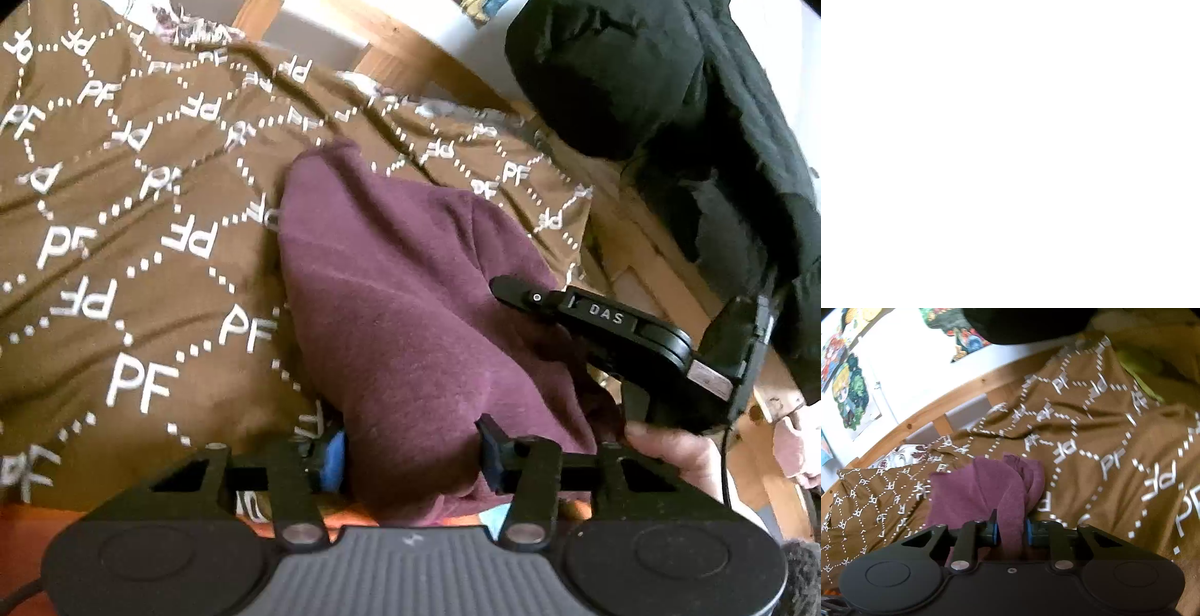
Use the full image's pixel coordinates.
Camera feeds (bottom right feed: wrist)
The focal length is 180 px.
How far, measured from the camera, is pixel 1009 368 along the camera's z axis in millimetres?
431

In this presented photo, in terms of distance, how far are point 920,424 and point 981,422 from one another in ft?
0.93

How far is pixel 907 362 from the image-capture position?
1.475ft

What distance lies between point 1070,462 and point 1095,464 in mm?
36

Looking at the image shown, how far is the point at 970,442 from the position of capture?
353 millimetres

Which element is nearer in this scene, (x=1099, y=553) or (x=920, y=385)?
(x=1099, y=553)

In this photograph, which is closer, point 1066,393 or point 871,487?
point 1066,393

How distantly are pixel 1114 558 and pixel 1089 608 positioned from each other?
2.9cm

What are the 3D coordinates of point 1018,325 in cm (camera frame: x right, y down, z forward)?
(0.9, -22.5, 20.4)

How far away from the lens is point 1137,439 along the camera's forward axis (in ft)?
0.42

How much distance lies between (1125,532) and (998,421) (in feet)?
0.97

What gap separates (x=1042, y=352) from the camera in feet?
1.34

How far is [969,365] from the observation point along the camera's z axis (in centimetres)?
47.8

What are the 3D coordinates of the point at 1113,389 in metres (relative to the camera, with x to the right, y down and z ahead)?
(0.126, -0.103, 0.177)

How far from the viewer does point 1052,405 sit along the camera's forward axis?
256 mm

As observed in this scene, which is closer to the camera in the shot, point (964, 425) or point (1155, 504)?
point (1155, 504)

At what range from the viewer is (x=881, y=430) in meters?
0.56
